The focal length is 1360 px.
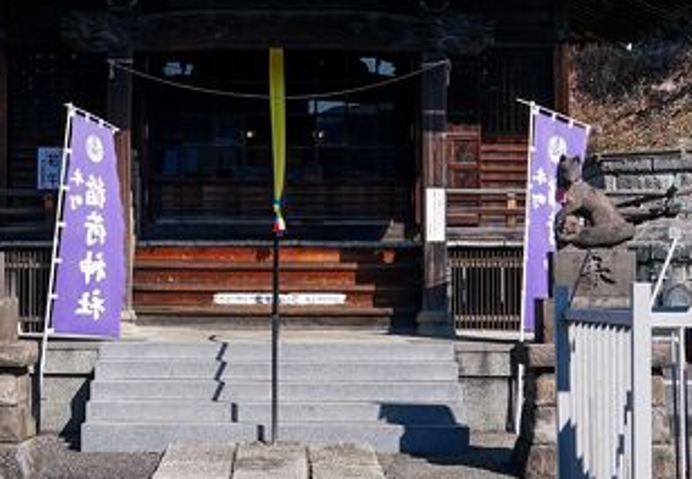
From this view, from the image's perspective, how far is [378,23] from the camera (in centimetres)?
1438

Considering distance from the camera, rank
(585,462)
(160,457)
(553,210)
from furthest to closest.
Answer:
1. (553,210)
2. (160,457)
3. (585,462)

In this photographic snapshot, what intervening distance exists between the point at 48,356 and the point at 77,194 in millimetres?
1492

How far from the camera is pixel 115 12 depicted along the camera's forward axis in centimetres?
1416

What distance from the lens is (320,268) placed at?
48.6 ft

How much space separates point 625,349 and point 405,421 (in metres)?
6.27

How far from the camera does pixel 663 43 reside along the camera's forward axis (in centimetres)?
2646

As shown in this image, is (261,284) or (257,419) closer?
(257,419)

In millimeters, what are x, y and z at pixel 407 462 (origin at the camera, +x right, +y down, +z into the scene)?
(475, 1721, 10713)

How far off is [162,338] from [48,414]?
5.31ft

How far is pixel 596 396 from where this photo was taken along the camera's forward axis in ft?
19.5

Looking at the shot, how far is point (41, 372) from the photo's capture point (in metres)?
12.2

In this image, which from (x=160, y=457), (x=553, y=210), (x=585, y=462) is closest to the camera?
(x=585, y=462)

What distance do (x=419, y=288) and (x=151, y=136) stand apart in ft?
11.9

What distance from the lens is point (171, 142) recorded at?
52.0 feet

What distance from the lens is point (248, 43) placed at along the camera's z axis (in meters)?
14.4

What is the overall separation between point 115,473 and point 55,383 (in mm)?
2489

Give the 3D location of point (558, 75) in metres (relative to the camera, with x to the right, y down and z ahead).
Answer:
(2.32, -1.79, 14.94)

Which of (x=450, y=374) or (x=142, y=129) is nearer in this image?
(x=450, y=374)

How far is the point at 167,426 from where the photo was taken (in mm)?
11346

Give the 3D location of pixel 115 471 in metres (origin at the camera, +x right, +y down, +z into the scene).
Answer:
(-1.71, 1.72, 10.15)

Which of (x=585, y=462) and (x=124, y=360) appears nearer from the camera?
(x=585, y=462)

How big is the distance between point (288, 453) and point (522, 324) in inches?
141
